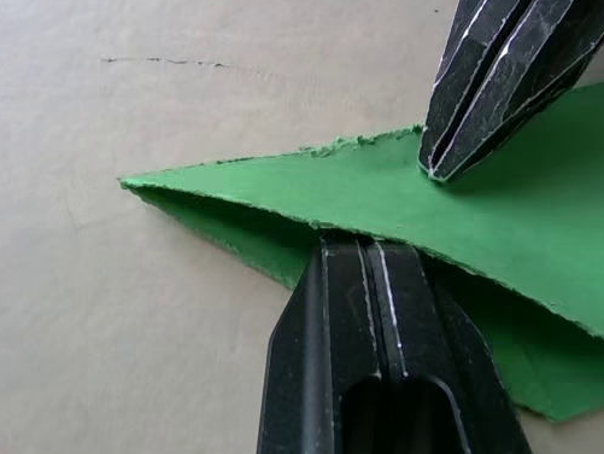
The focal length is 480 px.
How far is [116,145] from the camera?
4.40 inches

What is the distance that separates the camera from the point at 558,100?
0.404 ft

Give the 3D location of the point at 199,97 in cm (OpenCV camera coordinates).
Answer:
(-2.6, -3.3, 11.9)

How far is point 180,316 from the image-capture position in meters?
0.096

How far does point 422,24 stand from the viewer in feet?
0.434

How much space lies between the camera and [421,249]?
8.9 centimetres

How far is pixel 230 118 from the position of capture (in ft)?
0.382

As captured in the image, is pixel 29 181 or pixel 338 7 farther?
pixel 338 7

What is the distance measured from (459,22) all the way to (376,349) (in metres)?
0.076

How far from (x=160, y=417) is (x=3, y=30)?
10.6cm

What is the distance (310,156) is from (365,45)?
0.042 metres

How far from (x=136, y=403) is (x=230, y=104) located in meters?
0.071

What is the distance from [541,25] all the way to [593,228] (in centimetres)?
4.7

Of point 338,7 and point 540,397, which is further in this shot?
point 338,7

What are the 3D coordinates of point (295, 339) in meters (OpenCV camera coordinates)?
(-0.001, 0.015, 0.063)

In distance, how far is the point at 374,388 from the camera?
0.191ft

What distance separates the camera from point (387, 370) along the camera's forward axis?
0.195 ft

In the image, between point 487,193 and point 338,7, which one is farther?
point 338,7

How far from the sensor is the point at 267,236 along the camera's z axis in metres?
0.101

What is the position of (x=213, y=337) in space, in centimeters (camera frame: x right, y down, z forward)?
(-1.7, 2.2, 9.5)

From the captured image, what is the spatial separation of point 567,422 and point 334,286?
60mm
